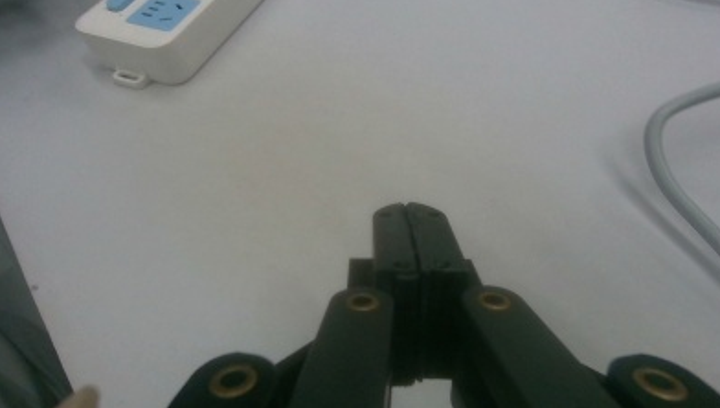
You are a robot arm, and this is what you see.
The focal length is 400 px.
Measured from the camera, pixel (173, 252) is 19.0 cm away.
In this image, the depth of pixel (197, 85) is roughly 25.2 cm.
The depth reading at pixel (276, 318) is 17.1 cm.
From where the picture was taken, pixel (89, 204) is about 20.8 cm away.
